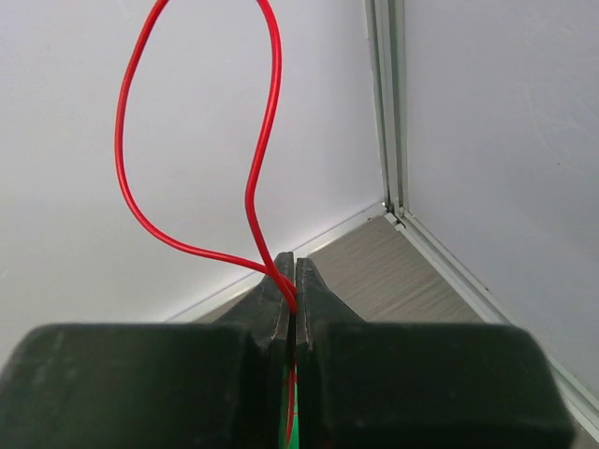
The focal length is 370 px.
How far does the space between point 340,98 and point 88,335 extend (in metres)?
0.48

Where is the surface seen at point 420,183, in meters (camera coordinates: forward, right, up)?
(0.552, 0.181, 0.061)

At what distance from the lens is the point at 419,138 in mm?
494

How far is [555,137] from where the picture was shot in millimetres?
302

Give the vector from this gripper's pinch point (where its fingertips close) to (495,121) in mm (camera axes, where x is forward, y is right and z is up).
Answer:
(205, 193, 118)

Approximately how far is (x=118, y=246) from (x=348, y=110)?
13.78 inches

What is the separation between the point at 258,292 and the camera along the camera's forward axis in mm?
104

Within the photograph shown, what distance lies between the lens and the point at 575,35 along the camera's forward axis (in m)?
0.25

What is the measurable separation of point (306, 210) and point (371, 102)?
0.612 ft

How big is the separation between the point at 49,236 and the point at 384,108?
44.4 cm

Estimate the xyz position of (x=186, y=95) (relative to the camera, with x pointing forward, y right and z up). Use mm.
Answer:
(388, -121, 136)

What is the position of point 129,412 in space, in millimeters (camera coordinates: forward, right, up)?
(30, -14, -15)

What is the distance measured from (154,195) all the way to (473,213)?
1.307 ft

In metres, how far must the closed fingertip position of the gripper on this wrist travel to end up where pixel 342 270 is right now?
0.42

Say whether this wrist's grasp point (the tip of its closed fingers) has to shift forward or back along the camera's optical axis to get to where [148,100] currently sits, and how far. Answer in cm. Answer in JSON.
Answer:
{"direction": "forward", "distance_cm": 22.4}

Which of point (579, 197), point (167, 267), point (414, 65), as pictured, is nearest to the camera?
point (579, 197)

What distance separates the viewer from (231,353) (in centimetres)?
3.5

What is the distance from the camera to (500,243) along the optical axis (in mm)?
441

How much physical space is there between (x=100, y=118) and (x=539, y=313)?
53.7cm

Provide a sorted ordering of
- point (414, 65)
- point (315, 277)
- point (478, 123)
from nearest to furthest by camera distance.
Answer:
point (315, 277) < point (478, 123) < point (414, 65)

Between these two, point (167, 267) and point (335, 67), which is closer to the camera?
point (335, 67)

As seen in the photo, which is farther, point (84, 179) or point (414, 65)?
point (414, 65)

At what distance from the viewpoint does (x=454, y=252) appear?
556 millimetres

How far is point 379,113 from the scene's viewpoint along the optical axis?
1.674 ft

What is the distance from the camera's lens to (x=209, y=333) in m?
0.03

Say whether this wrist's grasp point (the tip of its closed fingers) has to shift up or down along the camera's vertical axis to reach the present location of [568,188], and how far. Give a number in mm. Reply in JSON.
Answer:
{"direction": "up", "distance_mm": 49}
